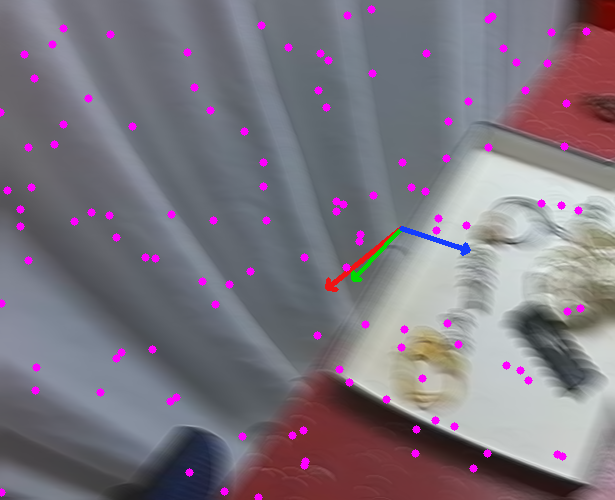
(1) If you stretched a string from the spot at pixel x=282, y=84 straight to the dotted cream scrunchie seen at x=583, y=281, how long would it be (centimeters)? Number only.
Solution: 37
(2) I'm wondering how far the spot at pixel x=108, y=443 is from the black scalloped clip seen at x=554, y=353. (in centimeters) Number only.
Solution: 44
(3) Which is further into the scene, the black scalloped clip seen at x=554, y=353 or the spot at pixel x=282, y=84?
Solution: spot at pixel x=282, y=84
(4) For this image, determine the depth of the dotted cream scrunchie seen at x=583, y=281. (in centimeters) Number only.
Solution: 34
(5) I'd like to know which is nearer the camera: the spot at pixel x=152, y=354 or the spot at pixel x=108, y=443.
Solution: spot at pixel x=108, y=443
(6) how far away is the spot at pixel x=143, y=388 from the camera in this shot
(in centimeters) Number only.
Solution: 59
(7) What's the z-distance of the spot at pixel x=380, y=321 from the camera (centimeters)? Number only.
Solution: 41
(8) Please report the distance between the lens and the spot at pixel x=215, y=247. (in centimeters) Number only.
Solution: 59
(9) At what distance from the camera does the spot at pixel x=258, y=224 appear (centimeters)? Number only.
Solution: 60
